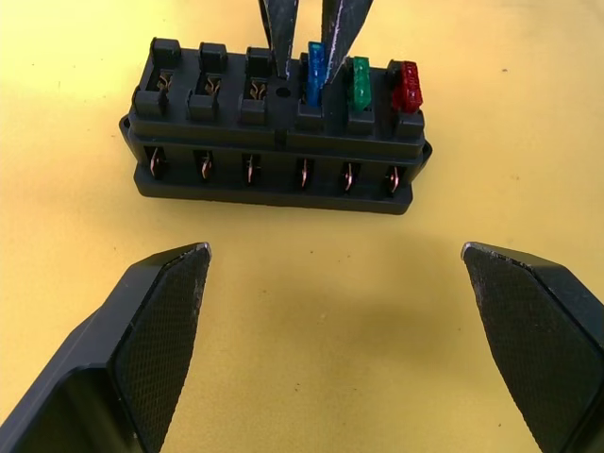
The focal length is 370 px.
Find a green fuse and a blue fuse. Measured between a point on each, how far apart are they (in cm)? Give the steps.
Green fuse: at (361, 85), depth ≈ 12.0 cm
Blue fuse: at (317, 68), depth ≈ 11.6 cm
Offset in the image plane ≈ 1.5 cm
Depth offset = 12.0 − 11.6 = 0.4 cm
Total distance = √(offset in the image plane² + depth offset²) = √(1.5² + 0.4²) = 1.6 cm
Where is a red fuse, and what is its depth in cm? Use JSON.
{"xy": [408, 99], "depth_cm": 11.6}
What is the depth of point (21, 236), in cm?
12.4
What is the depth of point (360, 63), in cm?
12.4
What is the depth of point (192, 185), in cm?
12.8
